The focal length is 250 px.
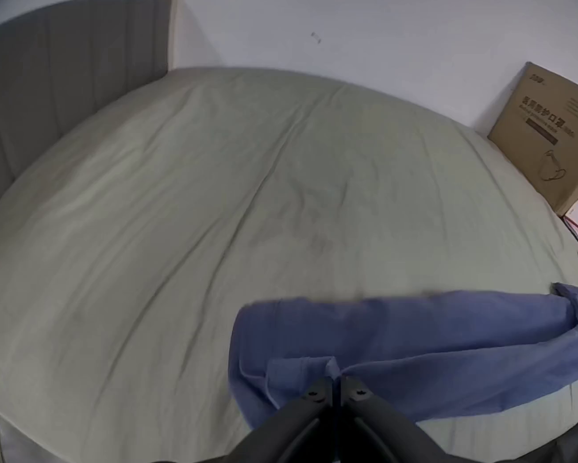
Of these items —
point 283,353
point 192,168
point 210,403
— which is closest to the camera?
point 210,403

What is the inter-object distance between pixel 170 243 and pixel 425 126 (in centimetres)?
77.2

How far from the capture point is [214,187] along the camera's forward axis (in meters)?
0.298

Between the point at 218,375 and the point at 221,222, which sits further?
the point at 221,222

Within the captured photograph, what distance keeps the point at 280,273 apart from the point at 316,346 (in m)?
0.074

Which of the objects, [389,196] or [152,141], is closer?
[389,196]

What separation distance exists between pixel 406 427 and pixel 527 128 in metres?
1.289

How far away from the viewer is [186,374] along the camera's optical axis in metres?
0.150

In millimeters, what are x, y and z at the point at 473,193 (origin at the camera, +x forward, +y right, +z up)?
(411, 360, 91)

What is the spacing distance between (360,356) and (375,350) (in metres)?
0.013

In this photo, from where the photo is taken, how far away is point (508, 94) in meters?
0.799

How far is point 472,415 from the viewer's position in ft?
0.438

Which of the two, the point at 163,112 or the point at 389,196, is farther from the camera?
the point at 163,112

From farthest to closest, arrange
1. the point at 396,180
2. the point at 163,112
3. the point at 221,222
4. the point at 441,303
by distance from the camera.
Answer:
the point at 163,112 > the point at 396,180 > the point at 221,222 > the point at 441,303

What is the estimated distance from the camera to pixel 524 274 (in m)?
0.269

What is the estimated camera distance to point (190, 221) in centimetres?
25.5

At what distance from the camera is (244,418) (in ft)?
0.435

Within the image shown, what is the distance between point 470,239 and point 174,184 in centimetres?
40.9

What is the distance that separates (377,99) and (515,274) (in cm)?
74.0

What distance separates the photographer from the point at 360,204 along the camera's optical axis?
309 millimetres

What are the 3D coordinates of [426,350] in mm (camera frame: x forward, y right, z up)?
(167, 111, -95)

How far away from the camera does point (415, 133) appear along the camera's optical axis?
1.946 feet

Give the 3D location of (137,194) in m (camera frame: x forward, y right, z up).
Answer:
(0.281, -0.188, 0.052)
